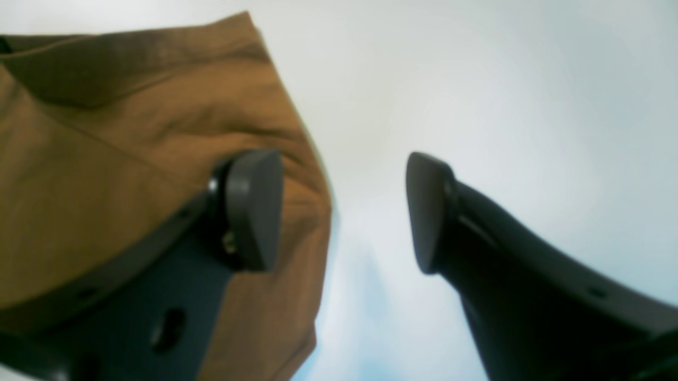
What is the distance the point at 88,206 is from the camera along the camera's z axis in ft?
0.553

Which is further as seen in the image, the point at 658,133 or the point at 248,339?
the point at 658,133

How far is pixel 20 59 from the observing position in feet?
0.457

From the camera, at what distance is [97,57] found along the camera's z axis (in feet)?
0.519

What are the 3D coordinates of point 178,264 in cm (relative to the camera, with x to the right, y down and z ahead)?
(-3.8, 1.7, 6.9)

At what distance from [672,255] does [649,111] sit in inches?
5.42

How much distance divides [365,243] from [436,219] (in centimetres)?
12.5

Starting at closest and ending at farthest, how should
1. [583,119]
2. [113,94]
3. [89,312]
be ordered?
[89,312], [113,94], [583,119]

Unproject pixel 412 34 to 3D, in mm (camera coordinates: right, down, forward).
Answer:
(52, -112, 208)

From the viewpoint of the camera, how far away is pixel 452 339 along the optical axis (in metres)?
0.224

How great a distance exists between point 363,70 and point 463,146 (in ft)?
0.307

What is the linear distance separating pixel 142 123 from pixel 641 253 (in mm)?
414

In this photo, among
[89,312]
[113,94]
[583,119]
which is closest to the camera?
[89,312]

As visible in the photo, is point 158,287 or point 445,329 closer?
point 158,287

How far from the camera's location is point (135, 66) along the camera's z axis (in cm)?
16.8

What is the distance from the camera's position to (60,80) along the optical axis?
15.4cm

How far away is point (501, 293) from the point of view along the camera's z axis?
67mm

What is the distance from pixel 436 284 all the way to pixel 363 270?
0.194 feet

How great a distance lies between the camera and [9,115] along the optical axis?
0.159 m

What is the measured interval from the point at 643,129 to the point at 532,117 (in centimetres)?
12.1

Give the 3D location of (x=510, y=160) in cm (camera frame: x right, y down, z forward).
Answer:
(13.4, -2.4, 22.8)

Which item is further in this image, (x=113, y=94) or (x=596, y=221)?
(x=596, y=221)

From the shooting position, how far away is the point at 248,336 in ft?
0.617
